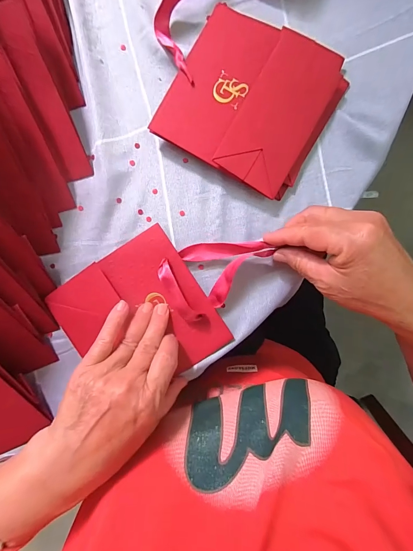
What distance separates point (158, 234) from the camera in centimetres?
28.3

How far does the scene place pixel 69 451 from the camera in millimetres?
204

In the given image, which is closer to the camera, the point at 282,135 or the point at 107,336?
the point at 107,336

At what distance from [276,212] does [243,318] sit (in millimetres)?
113

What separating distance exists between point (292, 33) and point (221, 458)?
38.8 cm

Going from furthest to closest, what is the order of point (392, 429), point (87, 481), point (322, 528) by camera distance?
1. point (392, 429)
2. point (87, 481)
3. point (322, 528)

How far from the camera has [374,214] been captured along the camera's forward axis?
213 mm

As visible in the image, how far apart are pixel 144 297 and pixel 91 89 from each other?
0.215 meters

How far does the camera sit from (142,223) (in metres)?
0.292

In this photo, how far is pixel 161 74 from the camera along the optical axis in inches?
11.64

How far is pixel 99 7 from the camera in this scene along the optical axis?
29.9cm

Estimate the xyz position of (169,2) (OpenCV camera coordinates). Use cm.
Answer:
(-3.7, -26.8, 28.1)

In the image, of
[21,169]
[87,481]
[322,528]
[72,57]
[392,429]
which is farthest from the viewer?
[392,429]

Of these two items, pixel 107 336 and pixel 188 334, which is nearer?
pixel 107 336

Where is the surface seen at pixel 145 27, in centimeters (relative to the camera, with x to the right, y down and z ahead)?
(-6.2, -25.2, 29.0)

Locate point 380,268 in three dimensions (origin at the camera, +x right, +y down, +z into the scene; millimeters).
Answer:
(122, -5, 201)

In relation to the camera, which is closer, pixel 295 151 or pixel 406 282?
pixel 406 282

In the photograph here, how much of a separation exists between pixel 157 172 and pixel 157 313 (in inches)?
5.65

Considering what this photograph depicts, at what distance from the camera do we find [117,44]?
0.980 ft

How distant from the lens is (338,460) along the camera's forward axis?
0.696 feet

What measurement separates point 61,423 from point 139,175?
231 millimetres

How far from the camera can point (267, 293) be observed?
0.943 ft

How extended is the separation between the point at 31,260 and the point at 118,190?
0.106 meters
